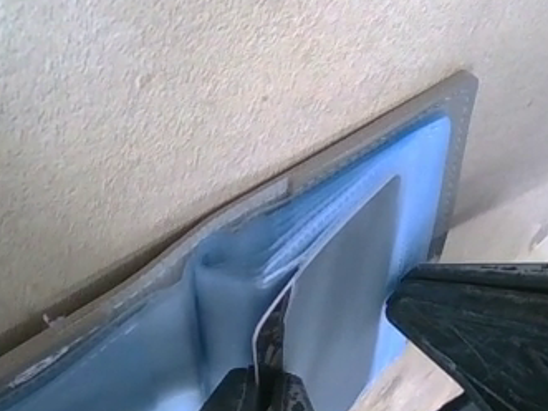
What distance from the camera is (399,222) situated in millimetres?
173

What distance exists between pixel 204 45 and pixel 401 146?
0.060 m

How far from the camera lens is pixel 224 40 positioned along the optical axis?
11.2 centimetres

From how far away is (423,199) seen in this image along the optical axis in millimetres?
177

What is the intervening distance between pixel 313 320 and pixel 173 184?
5.4 cm

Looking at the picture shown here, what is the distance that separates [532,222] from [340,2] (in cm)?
16.7

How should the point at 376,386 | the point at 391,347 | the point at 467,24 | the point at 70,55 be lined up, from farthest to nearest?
the point at 376,386, the point at 391,347, the point at 467,24, the point at 70,55

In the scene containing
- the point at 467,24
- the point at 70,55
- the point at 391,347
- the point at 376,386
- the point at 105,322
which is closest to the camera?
the point at 70,55

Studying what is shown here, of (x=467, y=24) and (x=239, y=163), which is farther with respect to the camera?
(x=467, y=24)

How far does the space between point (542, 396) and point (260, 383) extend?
79 mm

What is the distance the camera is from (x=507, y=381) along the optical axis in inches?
6.80

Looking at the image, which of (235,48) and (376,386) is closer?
(235,48)

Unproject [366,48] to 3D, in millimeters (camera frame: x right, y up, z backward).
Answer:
(18, 29, -137)

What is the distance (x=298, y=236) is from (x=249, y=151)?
2.0 centimetres

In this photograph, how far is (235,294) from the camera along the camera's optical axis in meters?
0.133

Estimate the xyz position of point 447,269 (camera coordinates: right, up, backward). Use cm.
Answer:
(4.5, -1.6, -18.0)

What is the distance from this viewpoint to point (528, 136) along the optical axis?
0.213m

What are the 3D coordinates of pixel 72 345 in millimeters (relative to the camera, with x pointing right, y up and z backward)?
(-34, -23, -118)

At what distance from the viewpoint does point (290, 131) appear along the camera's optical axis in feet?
0.445

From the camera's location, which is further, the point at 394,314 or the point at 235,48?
the point at 394,314

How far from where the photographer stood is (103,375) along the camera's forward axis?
12.6 cm

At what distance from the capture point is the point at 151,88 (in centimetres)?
10.8

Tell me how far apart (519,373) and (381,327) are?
39mm
